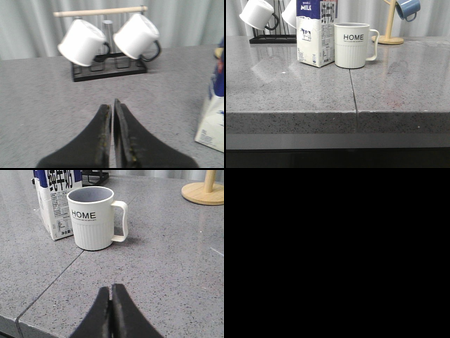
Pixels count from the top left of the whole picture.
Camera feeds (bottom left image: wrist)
Which is farther from the spot the photo was taken from, pixel (138, 217) or pixel (48, 211)?
Pixel (138, 217).
Estimate how far from the lens the milk at (56, 180) is. (Unit: centimetres)
41.0cm.
What is the distance between the camera and the cup at (93, 218) (centimetres)?
40.1cm.
Find out if pixel (135, 187) is farther than 100cm from the camera
(yes/no)
No.
pixel (81, 224) further than 60cm from cam
(yes/no)
No.
